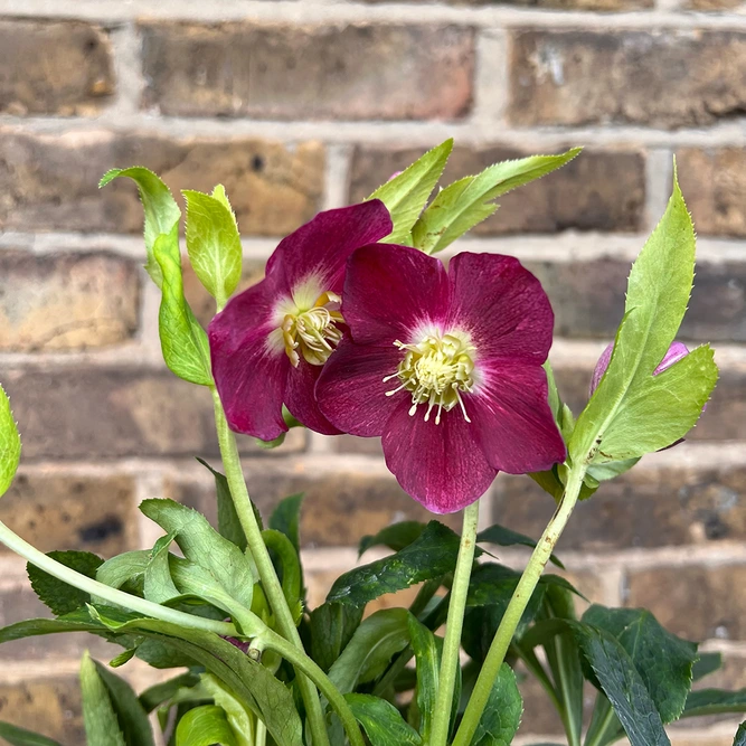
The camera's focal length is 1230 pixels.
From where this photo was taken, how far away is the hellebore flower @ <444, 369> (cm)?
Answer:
about 38.5 centimetres
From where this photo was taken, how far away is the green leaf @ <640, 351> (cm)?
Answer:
about 36.9 centimetres
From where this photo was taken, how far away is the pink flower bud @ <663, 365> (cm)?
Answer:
about 38.7 centimetres
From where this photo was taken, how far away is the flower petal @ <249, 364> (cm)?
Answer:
about 38.4 centimetres
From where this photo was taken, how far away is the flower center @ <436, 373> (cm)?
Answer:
about 38.5 centimetres
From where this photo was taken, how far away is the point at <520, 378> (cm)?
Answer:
about 37.3 centimetres
